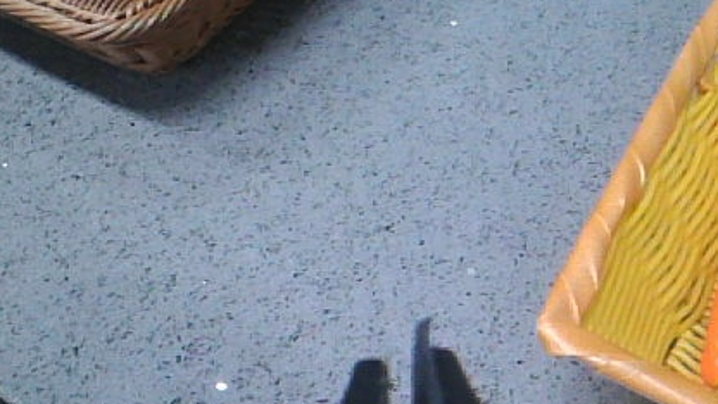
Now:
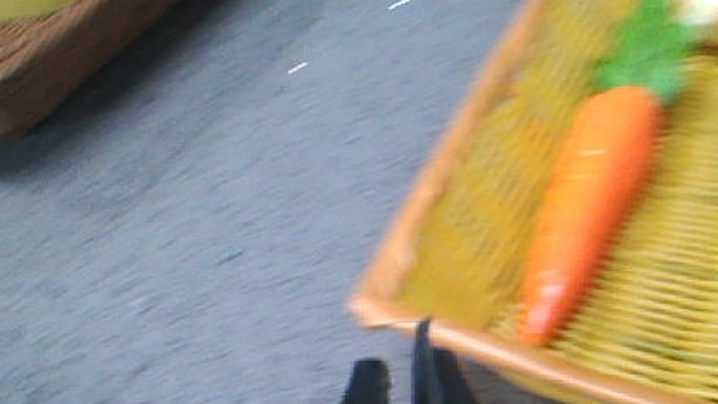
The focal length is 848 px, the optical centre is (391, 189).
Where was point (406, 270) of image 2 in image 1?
[591, 288]
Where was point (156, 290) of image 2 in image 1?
[308, 254]
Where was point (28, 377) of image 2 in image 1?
[182, 330]
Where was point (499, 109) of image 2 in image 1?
[694, 105]
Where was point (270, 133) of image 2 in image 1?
[424, 94]
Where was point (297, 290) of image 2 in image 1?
[453, 272]
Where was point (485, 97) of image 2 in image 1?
[682, 91]
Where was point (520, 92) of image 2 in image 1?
[715, 86]
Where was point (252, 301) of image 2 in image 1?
[406, 278]
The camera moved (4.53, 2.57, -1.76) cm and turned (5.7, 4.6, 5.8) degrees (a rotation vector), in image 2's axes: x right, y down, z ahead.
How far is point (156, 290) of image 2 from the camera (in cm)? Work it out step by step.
Match in image 1: (308, 254)
Lens distortion: small
With the camera's turn undone = (308, 254) rotated by (-5.7, -4.6, -5.8) degrees = (249, 353)
Disparity in x = 249 - 156 = 93 px
Pixels from centre = 249 - 391 = -142 px
Depth = (focal length * move right - pixels from centre * move ahead) / disparity = (848 * 4.53 - (-142) * (-1.76)) / 93 = (3841.44 - 249.92) / 93 = 3591.52 / 93 = 38.6 cm
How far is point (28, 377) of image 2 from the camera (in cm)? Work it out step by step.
Match in image 1: (182, 330)
Lens distortion: small
With the camera's turn undone = (182, 330) rotated by (-5.7, -4.6, -5.8) degrees = (123, 448)
Disparity in x = 123 - 28 = 95 px
Pixels from centre = 123 - 391 = -268 px
Depth = (focal length * move right - pixels from centre * move ahead) / disparity = (848 * 4.53 - (-268) * (-1.76)) / 95 = (3841.44 - 471.68) / 95 = 3369.76 / 95 = 35.5 cm
